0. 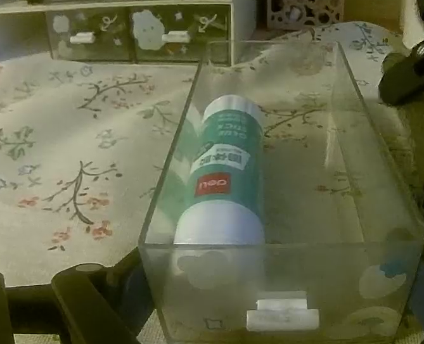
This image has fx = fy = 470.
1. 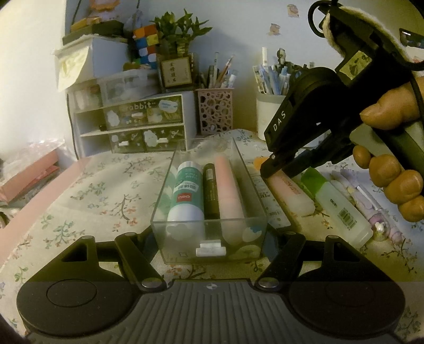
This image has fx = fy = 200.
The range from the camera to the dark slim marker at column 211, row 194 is 176 millimeters.
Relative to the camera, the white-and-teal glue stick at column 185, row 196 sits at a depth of 157 millimeters.
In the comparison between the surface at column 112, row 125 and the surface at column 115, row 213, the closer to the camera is the surface at column 115, row 213.
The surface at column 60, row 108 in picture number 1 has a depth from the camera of 417 millimeters.
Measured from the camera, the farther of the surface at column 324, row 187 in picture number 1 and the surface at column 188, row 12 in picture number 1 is the surface at column 188, row 12 in picture number 1.
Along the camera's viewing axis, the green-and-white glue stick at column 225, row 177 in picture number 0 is 147 millimeters out.
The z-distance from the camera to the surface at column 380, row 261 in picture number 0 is 107 millimeters.
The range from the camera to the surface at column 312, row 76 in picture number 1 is 100 millimeters.
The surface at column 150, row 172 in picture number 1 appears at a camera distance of 261 millimeters.
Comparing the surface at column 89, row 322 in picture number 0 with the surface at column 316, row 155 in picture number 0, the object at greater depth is the surface at column 316, row 155 in picture number 0.
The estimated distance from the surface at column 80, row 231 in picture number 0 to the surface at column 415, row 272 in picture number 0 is 128 millimeters.
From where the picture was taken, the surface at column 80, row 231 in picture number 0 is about 184 millimeters away.
